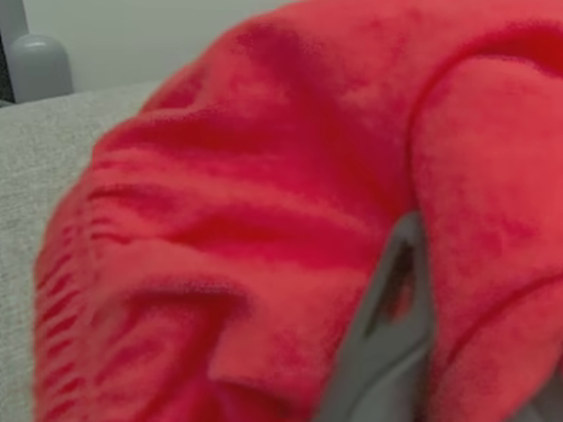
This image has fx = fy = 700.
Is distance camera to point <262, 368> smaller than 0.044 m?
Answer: no
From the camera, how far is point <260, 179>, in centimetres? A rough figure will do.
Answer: 10
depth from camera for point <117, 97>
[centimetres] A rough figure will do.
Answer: 32
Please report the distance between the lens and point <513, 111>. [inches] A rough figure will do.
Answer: 3
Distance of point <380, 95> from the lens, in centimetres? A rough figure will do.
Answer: 10
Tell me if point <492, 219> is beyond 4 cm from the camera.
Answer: yes
